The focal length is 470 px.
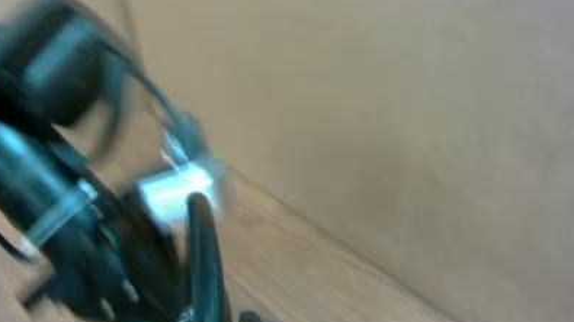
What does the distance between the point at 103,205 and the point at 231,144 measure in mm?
624

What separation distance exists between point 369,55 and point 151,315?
15.11 inches

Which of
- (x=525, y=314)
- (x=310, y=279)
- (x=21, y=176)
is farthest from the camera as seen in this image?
(x=310, y=279)

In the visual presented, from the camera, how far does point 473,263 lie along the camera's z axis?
589 mm

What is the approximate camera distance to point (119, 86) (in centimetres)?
27.0

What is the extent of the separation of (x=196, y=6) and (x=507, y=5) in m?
0.493

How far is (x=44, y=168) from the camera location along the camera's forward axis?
10.33 inches

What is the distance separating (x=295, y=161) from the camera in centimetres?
76.4

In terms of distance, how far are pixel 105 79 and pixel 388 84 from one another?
0.366 metres

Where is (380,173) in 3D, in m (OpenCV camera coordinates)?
(0.119, 0.016, 0.634)

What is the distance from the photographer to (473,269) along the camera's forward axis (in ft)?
1.950

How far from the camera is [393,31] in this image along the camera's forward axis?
51.1 centimetres

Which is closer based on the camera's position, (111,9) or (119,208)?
(119,208)

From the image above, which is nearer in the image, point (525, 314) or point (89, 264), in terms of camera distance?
point (89, 264)

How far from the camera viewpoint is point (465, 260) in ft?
1.954

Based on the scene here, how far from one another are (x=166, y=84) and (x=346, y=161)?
0.495 metres

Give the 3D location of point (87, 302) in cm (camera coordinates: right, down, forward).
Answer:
(-12.0, 8.6, 27.2)

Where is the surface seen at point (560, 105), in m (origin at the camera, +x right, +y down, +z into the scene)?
(0.230, -0.047, 0.426)

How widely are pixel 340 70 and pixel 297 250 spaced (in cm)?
31.8

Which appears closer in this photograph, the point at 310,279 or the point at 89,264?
the point at 89,264

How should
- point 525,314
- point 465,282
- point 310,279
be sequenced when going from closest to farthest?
point 525,314 → point 465,282 → point 310,279

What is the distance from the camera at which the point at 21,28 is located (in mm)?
237

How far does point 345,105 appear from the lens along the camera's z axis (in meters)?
0.619
